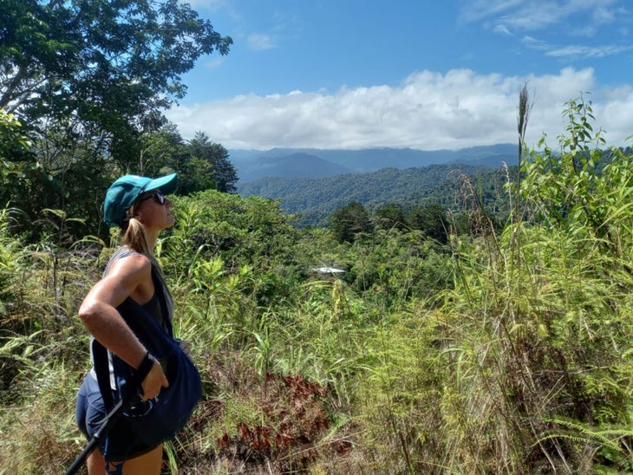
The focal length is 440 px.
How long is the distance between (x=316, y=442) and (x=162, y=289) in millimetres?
1384

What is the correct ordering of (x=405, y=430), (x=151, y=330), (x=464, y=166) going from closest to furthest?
(x=151, y=330)
(x=405, y=430)
(x=464, y=166)

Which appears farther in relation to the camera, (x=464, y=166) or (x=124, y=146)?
(x=124, y=146)

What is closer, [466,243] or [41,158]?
[466,243]

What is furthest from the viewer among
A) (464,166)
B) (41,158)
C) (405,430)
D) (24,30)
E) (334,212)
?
(334,212)

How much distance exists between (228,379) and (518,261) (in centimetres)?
211

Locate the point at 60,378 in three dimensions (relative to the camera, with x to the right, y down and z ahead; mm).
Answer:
(-1756, 966, 3047)

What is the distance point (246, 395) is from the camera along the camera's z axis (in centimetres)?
302

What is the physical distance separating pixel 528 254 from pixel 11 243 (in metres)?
4.94

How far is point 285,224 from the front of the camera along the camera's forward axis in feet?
29.0

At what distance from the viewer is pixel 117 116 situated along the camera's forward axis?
12.4 metres

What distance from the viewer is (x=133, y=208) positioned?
207 centimetres

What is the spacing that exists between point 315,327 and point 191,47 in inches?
618

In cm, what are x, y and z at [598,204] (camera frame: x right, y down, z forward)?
(194, -22, 305)

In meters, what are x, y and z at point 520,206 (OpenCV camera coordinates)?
(1.18, -0.18, 2.58)

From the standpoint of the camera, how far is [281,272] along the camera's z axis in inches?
220

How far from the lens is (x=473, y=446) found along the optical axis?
6.40ft

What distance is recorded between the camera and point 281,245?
6.83 metres

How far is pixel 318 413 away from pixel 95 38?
14724mm

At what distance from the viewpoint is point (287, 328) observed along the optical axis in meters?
3.95

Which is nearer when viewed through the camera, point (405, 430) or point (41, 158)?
point (405, 430)

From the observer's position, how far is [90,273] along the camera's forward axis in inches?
160

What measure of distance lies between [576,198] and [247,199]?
727cm
